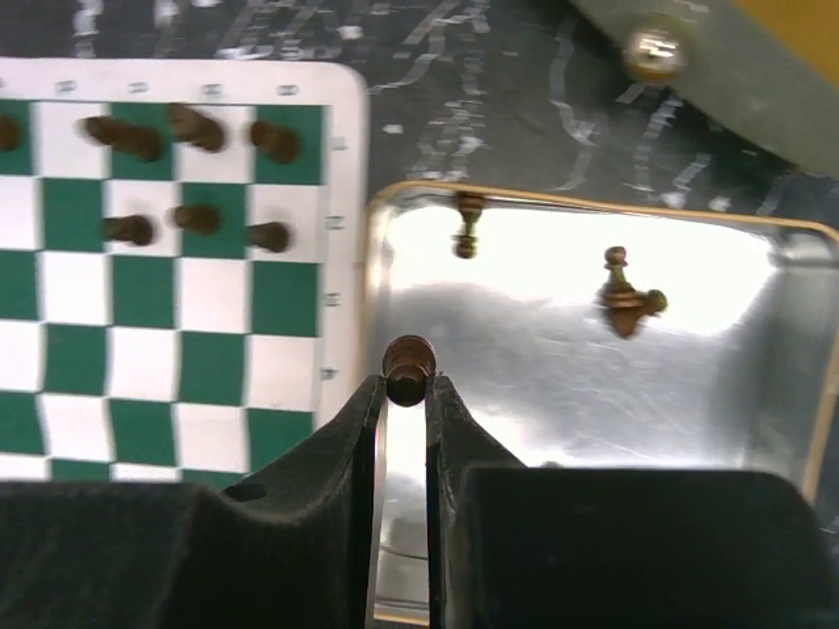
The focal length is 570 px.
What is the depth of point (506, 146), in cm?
26.5
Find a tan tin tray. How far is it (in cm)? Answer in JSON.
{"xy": [614, 210], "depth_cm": 24.9}
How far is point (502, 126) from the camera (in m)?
0.264
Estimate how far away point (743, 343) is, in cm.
26.3
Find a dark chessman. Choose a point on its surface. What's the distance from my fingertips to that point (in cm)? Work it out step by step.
Where the fingertips would meet: pixel (406, 387), depth ≈ 14.9 cm
Dark chessman: pixel (409, 357), depth ≈ 15.7 cm
Ahead = object depth − fingertip depth = 15.7 − 14.9 = 0.8 cm
Right of the fingertips ≈ 0.1 cm
Down from the fingertips ≈ -0.7 cm
Total distance = √(ahead² + right² + down²) = √(0.8² + 0.1² + (-0.7)²) = 1.1 cm
